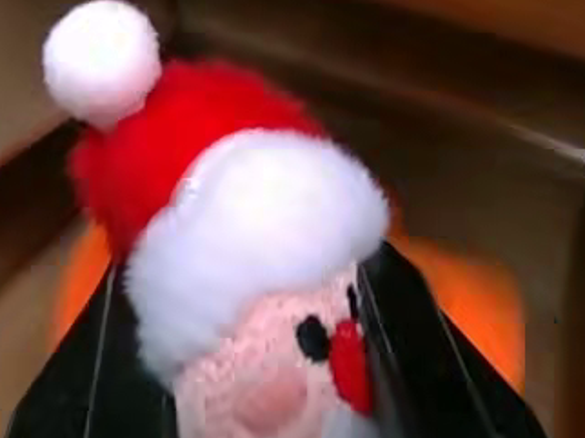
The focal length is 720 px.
How far is the spot at <487, 408> from the Santa toy @ <235, 271>? Answer in millimeters. Return JSON. -> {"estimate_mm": 26}
Estimate depth: the Santa toy @ <235, 271>. Answer in millimeters. Return JSON. -> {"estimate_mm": 68}
Straight-line distance, the spot at <324, 300> to the spot at <168, 217>? Answer in millimeters. Return JSON. -> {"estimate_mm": 18}
I want to know how far the spot at <247, 119> is from the spot at <351, 357>. Answer in millimeters. Return JSON. -> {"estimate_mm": 32}
distance camera the spot at <324, 300>
Answer in millimeters. Return JSON. -> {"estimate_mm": 74}
From the camera, how far is the spot at <338, 428>? Answer in millimeters. Return JSON. -> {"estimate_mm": 69}
Could you work out the distance between the spot at <338, 428> and the spot at <157, 384>? Answer in millimeters. Return JSON. -> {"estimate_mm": 17}
